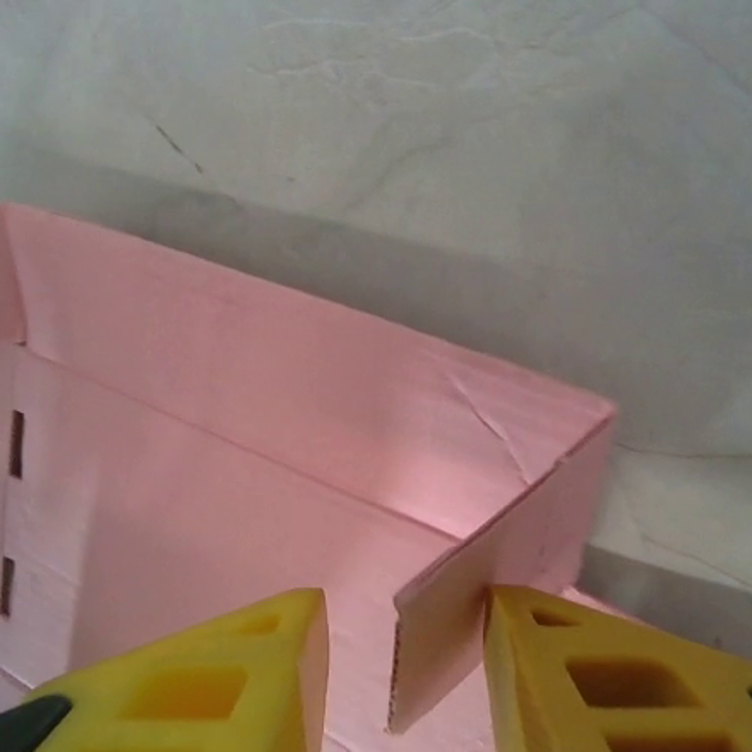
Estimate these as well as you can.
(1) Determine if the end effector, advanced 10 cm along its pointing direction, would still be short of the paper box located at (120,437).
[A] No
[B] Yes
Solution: A
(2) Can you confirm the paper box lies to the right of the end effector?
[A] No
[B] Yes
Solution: A
